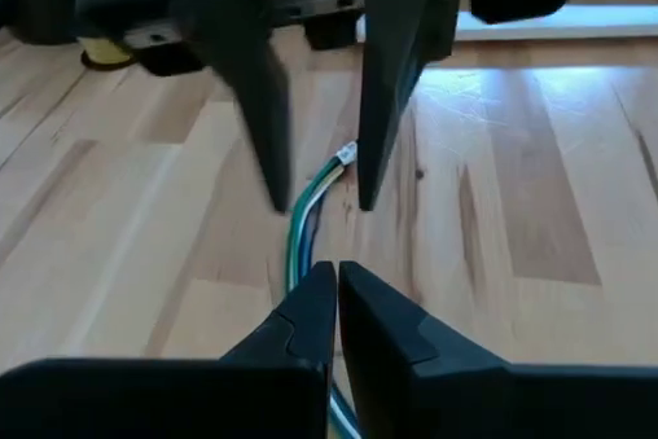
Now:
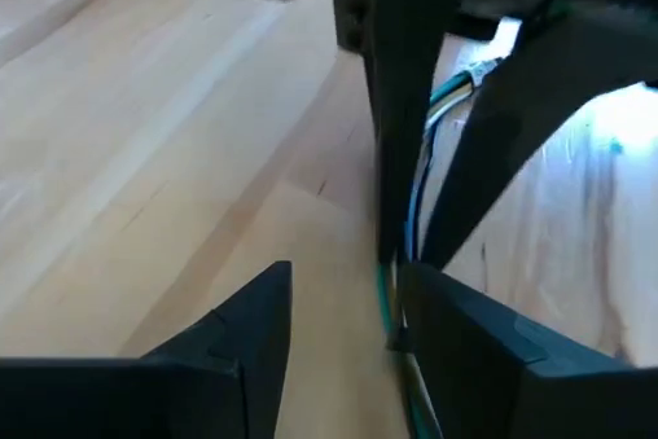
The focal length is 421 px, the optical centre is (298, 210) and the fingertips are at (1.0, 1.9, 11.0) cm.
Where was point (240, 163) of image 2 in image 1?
[164, 276]
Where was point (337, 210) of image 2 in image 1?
[235, 286]
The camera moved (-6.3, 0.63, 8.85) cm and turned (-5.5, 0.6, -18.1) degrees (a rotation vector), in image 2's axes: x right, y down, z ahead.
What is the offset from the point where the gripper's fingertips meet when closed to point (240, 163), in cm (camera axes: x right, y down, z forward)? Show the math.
In image 1: (164, 276)
Lens distortion: small
Corrected for the turn = (164, 276) rotated by (5.5, -0.6, 18.1) degrees = (152, 191)
Disparity in x = 152 − 240 = -88 px
Pixels from centre = 152 − 298 = -146 px
Depth = (focal length × move right − pixels from centre × move ahead) ÷ disparity = (421 × (-6.3) − (-146) × 8.85) ÷ (-88) = (-2652.3 − (-1292.1)) ÷ (-88) = -1360.2 ÷ (-88) = 15.5 cm
Right of the camera = (x − centre x) × depth ÷ focal length = (240 − 298) × 15.5 ÷ 421 = -2.1 cm
Down from the camera = (y − centre y) × depth ÷ focal length = (163 − 210) × 15.5 ÷ 421 = -1.7 cm
From the fingertips = (right, down, depth) − fingertips = (-2.1, -1.7, 15.5) − (1.0, 1.9, 11.0) = (-3.1, -3.6, 4.5) cm
If I closed now, would that point be between the fingertips? no
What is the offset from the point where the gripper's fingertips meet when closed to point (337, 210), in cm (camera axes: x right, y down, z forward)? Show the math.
In image 1: (235, 286)
Lens distortion: small
Corrected for the turn = (235, 286) rotated by (5.5, -0.6, 18.1) degrees = (217, 222)
Disparity in x = 217 − 337 = -120 px
Pixels from centre = 217 − 298 = -81 px
Depth = (focal length × move right − pixels from centre × move ahead) ÷ disparity = (421 × (-6.3) − (-81) × 8.85) ÷ (-120) = (-2652.3 − (-716.85)) ÷ (-120) = -1935.45 ÷ (-120) = 16.1 cm
Right of the camera = (x − centre x) × depth ÷ focal length = (337 − 298) × 16.1 ÷ 421 = 1.5 cm
Down from the camera = (y − centre y) × depth ÷ focal length = (210 − 210) × 16.1 ÷ 421 = 0.0 cm
From the fingertips = (right, down, depth) − fingertips = (1.5, 0.0, 16.1) − (1.0, 1.9, 11.0) = (0.5, -1.9, 5.1) cm
If I closed now, would that point be between the fingertips? no
